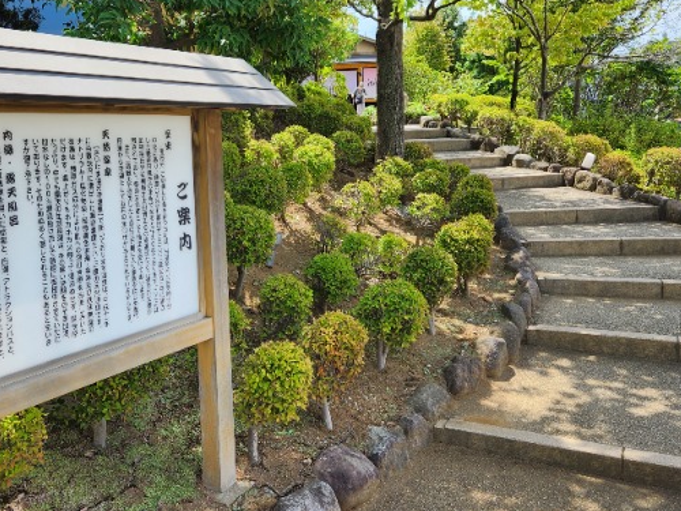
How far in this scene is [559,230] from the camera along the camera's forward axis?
941cm

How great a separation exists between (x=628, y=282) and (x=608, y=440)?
122 inches

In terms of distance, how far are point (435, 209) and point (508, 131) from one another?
7.77 meters

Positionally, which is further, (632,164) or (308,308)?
(632,164)

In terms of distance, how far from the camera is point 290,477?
13.8 ft

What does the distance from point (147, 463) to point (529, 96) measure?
21879 millimetres

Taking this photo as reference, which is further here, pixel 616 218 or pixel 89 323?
pixel 616 218

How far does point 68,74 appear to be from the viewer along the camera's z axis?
8.23 feet

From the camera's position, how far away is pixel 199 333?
12.2ft

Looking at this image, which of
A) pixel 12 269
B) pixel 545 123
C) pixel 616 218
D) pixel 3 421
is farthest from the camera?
pixel 545 123

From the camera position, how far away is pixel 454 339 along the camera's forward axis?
6.26 m

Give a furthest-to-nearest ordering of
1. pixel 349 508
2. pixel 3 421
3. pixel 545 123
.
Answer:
pixel 545 123 → pixel 349 508 → pixel 3 421

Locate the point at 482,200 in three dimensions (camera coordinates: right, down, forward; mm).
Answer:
(1869, -739, 8204)

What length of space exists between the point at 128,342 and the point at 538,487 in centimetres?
308

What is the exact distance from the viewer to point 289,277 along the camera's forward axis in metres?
5.34

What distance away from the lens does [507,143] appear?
14.7 metres

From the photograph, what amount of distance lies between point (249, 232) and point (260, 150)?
96.8 inches

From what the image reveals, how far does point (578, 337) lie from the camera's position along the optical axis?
6.45 meters

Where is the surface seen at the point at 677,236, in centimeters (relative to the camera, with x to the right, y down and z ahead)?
(466, -29, 885)

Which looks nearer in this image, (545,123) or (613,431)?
(613,431)

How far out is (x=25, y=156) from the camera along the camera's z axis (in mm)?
2671

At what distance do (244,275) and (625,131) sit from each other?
14013mm

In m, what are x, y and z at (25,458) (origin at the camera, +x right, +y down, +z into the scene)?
(-1.75, 1.12, 3.39)
